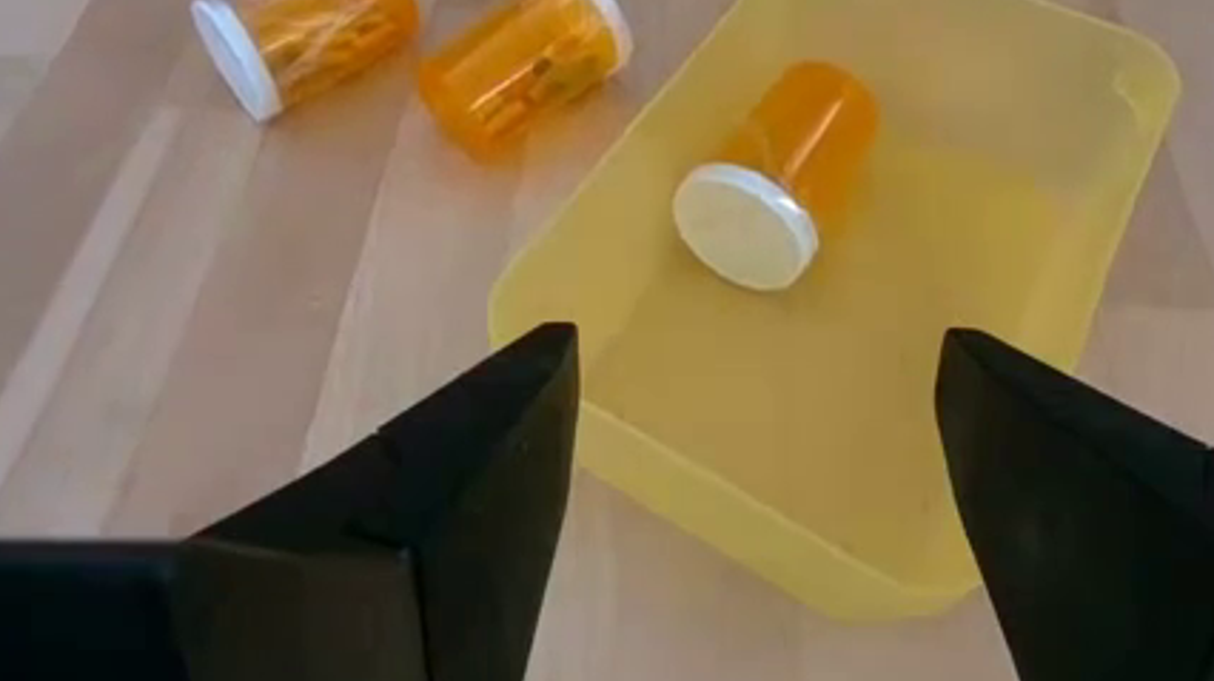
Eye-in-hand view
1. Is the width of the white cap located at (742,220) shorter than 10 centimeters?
yes
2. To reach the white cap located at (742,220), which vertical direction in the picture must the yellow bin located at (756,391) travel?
up
